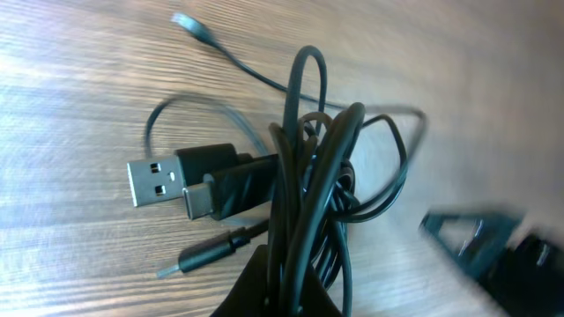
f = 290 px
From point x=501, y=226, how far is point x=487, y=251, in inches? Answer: 0.9in
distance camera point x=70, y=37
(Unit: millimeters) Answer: 171mm.
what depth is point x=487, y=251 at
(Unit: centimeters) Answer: It's 21.5cm away.
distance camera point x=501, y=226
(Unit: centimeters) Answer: It's about 20.9cm away.
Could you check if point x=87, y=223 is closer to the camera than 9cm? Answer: no
